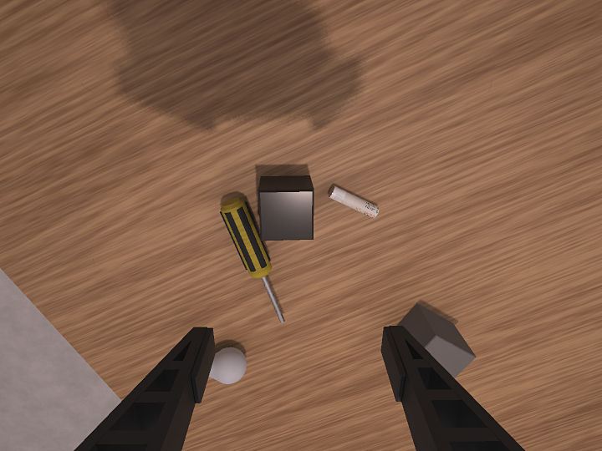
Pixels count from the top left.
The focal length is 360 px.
finger-to-cube near [286, 208] gap: 5.8 inches.
pixel [247, 88] relative offset (hand frame): Left 1.5 inches, then up 3.0 inches, then forward 7.4 inches.
wrist image vertical delta from the gripper's centerline to the bulb near [228, 366]: Down 6.6 inches.
lateral and vertical gripper move to pixel [181, 156]: Left 3.7 inches, then up 1.0 inches.
nearest to tool tip (the screwdriver near [249, 244] vs the block near [439, 338]): The screwdriver.
shift to point the jaws at pixel [508, 149]: Right 6.9 inches, then up 1.1 inches.
